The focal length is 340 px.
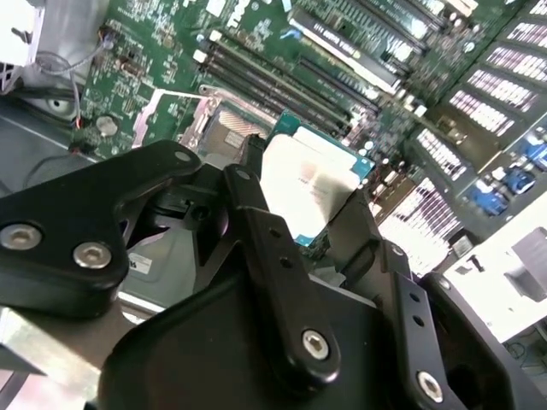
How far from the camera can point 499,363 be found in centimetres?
8.5

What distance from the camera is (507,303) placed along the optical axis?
1.603 ft

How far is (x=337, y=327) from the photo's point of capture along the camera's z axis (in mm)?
79

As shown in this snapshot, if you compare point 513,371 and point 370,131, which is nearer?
point 513,371

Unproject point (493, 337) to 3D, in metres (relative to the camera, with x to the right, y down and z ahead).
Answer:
(0.063, 0.038, 0.095)

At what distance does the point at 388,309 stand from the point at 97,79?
1.044 ft

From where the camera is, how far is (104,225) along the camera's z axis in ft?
0.23

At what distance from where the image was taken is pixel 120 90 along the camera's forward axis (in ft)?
1.01

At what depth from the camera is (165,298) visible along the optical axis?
0.26 meters

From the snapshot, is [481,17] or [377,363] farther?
[481,17]

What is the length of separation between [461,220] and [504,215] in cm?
3.4

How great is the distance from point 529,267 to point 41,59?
0.49 m

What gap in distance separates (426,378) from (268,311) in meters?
0.04

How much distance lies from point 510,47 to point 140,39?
0.974ft

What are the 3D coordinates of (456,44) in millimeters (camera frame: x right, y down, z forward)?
(154, -133, 281)

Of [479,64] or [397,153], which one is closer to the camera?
[479,64]

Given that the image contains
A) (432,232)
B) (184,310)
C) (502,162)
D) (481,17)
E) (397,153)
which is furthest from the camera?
(432,232)

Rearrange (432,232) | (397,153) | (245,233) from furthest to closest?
1. (432,232)
2. (397,153)
3. (245,233)

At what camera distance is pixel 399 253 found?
0.394 ft

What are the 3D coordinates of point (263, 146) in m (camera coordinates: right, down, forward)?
(-0.004, -0.024, 0.141)

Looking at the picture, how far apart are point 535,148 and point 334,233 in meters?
0.15

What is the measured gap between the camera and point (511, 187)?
0.22 metres

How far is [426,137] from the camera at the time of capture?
0.30 meters
